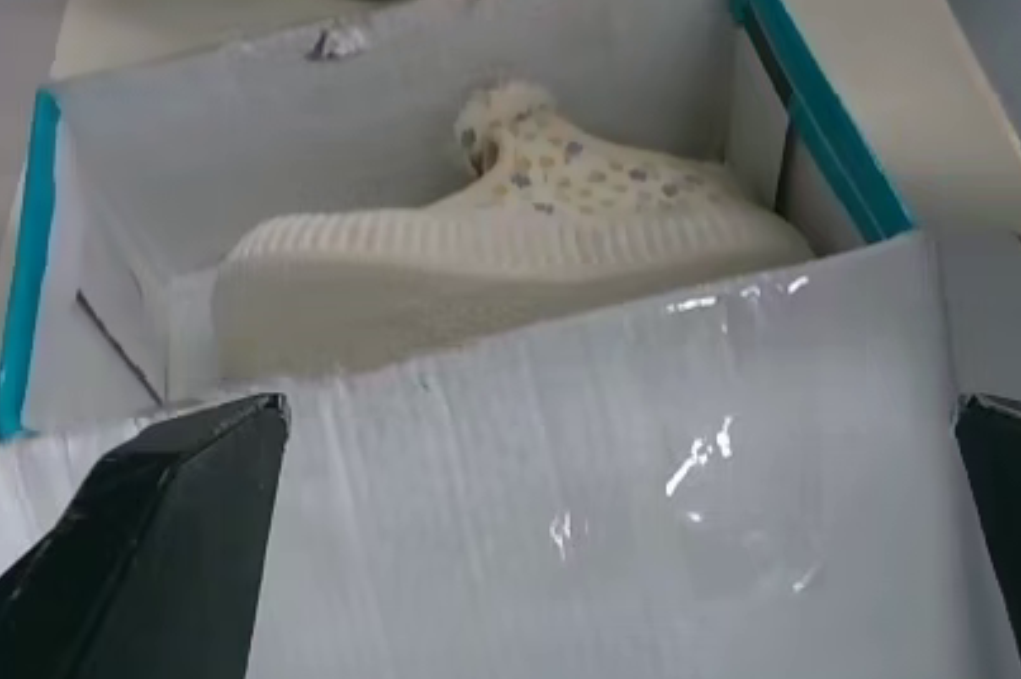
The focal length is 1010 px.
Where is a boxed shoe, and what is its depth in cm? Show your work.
Location: (490, 236)
Opposite edges: (218, 279), (697, 159)
Apparent span = √((697 - 218)² + (279 - 159)²) = 494 px
Actual span ≈ 14.2 cm
Distance = focal length · actual span / apparent span = 1010 · 14.2 / 494 = 29.0 cm
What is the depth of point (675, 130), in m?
0.325
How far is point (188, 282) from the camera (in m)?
0.345
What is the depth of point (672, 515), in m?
0.216
